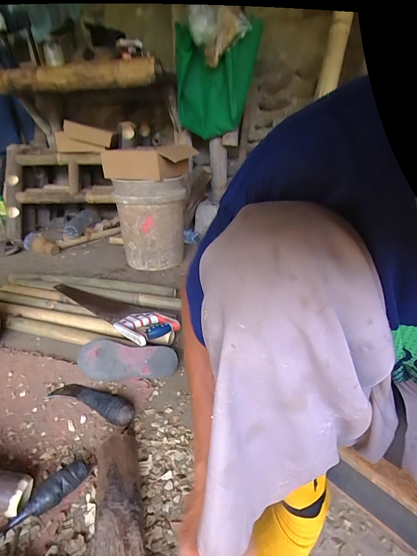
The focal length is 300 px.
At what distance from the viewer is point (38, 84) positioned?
1.555m

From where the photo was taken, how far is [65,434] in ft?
1.867

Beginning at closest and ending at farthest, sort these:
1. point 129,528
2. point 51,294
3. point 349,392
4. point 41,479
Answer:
point 349,392, point 129,528, point 41,479, point 51,294

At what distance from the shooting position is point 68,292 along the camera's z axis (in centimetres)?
101.3

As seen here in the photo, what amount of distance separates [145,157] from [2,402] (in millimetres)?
1013

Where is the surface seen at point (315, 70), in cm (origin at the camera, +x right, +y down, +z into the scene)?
(44.3, -86.3, 125.0)

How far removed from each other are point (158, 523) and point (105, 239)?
53.45 inches

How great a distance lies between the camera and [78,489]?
480 mm

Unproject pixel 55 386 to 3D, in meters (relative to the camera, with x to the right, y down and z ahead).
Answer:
(-0.342, 0.243, 0.673)

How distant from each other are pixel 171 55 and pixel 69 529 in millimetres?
1394

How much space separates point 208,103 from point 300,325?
1.254 meters

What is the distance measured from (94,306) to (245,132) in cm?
101.5

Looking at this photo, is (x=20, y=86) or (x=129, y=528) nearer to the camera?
(x=129, y=528)

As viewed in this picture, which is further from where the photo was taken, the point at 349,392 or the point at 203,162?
the point at 203,162

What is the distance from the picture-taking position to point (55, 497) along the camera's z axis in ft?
1.490

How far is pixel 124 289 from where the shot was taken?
3.401 feet

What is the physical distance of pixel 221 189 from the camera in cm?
149.1

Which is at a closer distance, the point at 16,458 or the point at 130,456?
the point at 130,456

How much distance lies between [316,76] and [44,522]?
1.607 m

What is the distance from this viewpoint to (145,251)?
119.8 centimetres

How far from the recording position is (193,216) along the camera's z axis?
5.135 feet

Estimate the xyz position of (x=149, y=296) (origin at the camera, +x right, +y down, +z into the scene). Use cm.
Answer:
(-19.2, 6.1, 98.7)

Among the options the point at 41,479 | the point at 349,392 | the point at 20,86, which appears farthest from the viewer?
the point at 20,86
